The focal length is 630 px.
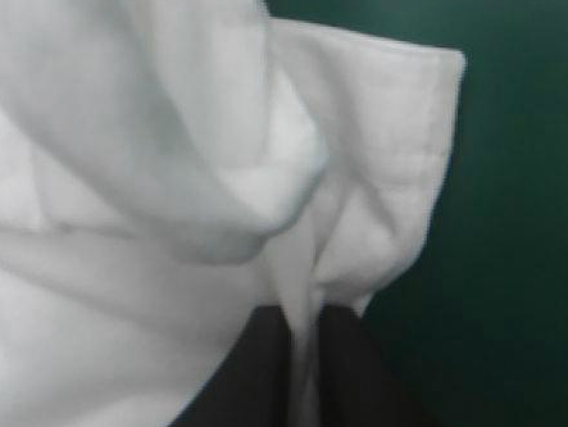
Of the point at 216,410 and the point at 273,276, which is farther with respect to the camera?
the point at 273,276

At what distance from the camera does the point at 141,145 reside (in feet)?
0.365

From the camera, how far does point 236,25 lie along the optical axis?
10.9 cm

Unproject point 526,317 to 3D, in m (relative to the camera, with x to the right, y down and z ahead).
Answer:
(0.041, 0.017, 0.107)

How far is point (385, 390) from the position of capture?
0.292ft

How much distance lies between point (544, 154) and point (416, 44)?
2.6 cm

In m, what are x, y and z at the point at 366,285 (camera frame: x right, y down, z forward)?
(0.015, 0.013, 0.113)

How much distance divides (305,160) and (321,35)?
0.071 ft

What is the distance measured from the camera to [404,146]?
4.15 inches

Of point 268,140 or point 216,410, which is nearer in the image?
point 216,410

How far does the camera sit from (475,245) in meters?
0.107

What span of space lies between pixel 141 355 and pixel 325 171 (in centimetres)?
5.5

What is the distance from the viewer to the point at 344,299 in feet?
0.383

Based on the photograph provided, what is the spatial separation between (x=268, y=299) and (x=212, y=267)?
12mm

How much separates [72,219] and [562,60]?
91mm

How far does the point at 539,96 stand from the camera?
95 millimetres

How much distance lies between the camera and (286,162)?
11.2cm

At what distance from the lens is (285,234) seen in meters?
0.117

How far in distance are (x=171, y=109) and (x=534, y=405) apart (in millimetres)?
82

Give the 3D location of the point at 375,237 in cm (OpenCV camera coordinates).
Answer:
(1.6, 0.4, 11.1)
